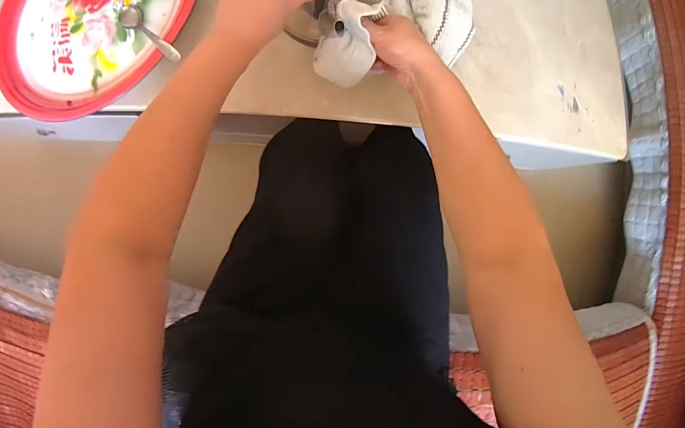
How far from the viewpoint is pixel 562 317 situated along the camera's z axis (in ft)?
0.855

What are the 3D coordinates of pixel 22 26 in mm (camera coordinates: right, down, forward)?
(-530, -316, 401)

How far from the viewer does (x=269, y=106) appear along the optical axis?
1.633ft

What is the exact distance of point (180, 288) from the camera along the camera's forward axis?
2.278 feet

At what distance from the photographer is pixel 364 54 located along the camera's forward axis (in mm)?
383

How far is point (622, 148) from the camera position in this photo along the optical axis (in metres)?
0.514

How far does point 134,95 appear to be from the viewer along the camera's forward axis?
409 millimetres

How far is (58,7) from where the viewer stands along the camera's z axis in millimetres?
407

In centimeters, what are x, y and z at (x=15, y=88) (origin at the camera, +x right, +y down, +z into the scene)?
(-48.4, -18.5, 38.1)

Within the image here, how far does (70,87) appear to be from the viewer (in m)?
0.425

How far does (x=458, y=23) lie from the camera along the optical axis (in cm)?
44.5
